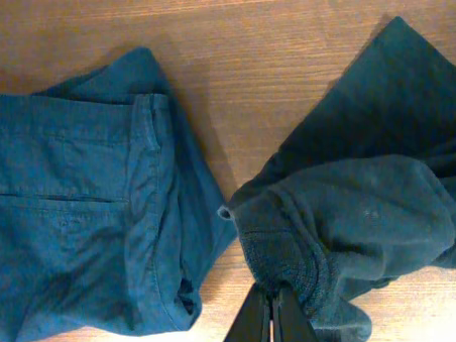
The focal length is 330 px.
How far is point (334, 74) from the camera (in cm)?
31.9
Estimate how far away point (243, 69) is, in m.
0.330
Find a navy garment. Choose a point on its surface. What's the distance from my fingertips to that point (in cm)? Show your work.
Where the fingertips would meet: pixel (272, 298), depth ≈ 9.5 cm
Navy garment: pixel (94, 236), depth ≈ 31.8 cm
Ahead = object depth − fingertip depth = 31.8 − 9.5 = 22.3 cm
Right of the fingertips ≈ -17.6 cm
Down from the fingertips ≈ 1.9 cm
Distance = √(ahead² + right² + down²) = √(22.3² + (-17.6)² + 1.9²) = 28.5 cm
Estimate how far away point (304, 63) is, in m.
0.323
